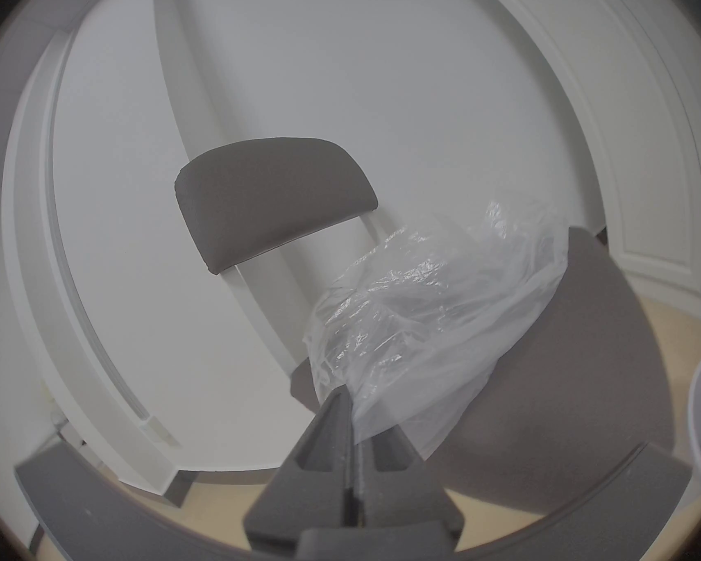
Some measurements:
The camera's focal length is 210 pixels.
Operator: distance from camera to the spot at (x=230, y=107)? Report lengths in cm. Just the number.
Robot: 51.5
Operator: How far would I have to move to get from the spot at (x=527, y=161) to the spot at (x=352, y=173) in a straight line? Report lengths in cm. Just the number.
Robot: 68.9
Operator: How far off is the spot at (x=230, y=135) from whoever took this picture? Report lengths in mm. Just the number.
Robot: 537
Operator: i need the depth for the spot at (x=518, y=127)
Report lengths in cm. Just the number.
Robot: 53.6
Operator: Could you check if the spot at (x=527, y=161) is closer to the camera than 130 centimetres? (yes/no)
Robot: Yes.
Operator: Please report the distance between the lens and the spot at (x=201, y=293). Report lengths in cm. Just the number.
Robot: 37.9
